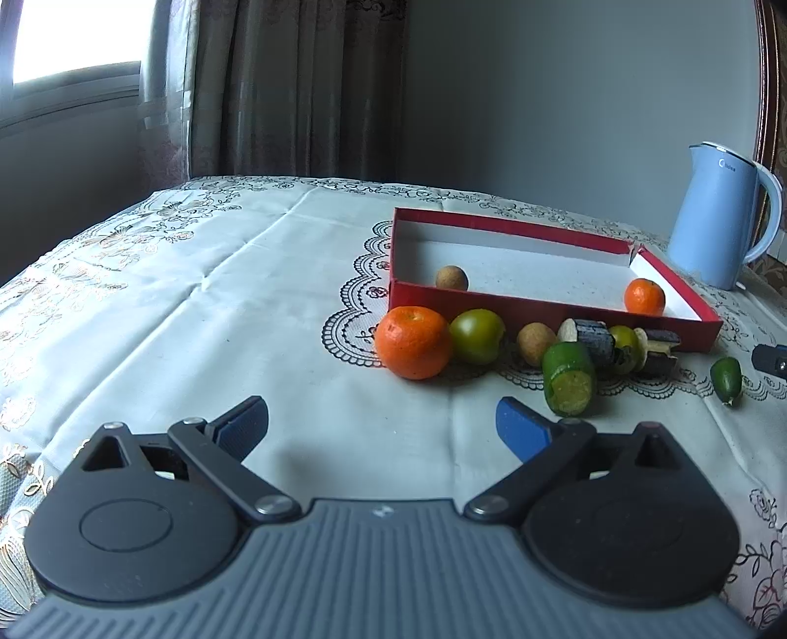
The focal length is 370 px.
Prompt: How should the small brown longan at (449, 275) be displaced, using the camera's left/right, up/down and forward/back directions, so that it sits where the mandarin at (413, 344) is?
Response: left: 33 mm, down: 44 mm, back: 78 mm

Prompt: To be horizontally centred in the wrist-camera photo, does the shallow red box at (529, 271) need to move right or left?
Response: left

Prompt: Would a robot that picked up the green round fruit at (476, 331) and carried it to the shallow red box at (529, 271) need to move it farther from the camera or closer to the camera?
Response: farther

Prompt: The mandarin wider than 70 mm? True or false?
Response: false

